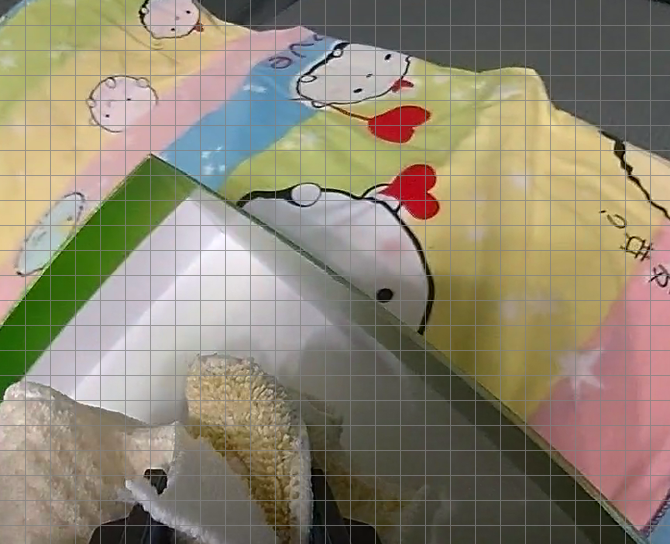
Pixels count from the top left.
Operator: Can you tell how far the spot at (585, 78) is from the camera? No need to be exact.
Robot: 0.28 metres
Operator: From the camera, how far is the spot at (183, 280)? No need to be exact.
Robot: 0.27 metres
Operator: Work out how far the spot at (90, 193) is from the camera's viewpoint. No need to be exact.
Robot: 0.41 metres
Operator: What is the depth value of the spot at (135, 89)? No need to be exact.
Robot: 0.48 metres
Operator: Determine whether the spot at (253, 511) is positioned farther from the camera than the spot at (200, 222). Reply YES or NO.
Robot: NO
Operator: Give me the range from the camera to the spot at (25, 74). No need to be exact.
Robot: 0.43 metres
